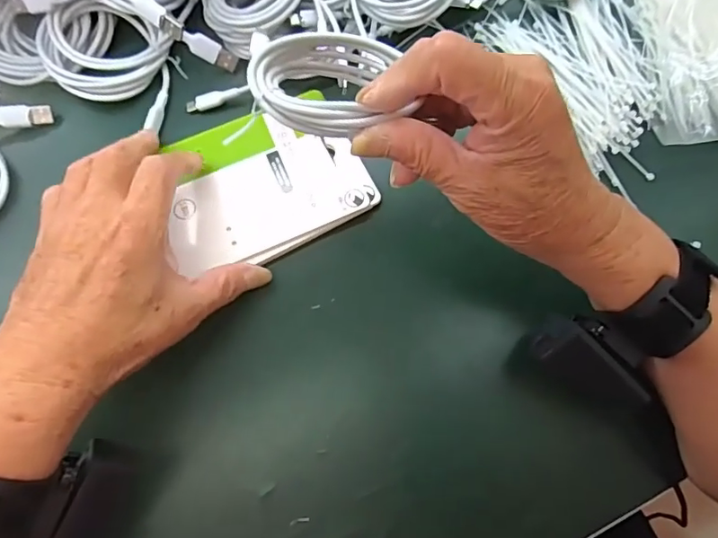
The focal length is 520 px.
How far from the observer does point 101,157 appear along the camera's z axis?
33.4cm

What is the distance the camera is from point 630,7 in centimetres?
37.7

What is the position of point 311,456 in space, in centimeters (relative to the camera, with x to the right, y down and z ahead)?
(-2.8, 11.9, 33.8)

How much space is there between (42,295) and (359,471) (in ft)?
0.665

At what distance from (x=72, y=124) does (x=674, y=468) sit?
0.474 meters

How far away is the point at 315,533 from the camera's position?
32.4cm

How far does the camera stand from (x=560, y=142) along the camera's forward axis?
223mm

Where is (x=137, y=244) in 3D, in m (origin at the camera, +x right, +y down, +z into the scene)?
(-0.118, -0.013, 0.303)

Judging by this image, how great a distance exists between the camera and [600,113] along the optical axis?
1.182 ft

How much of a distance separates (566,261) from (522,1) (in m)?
0.242

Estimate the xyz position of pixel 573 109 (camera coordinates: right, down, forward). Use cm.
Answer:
(15.7, -11.6, 36.6)

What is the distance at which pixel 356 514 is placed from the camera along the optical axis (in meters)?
0.325

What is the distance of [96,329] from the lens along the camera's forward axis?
285 mm

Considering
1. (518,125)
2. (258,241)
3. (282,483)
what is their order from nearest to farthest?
(518,125) < (282,483) < (258,241)

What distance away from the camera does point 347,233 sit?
1.202 feet

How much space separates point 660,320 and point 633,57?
22.2 cm

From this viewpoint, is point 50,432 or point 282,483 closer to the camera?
point 50,432

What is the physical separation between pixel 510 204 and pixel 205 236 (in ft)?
0.707

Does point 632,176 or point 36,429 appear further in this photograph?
point 632,176

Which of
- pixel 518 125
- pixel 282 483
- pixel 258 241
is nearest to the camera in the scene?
pixel 518 125

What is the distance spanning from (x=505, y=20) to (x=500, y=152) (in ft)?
0.709

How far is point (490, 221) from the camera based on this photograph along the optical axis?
0.822 feet
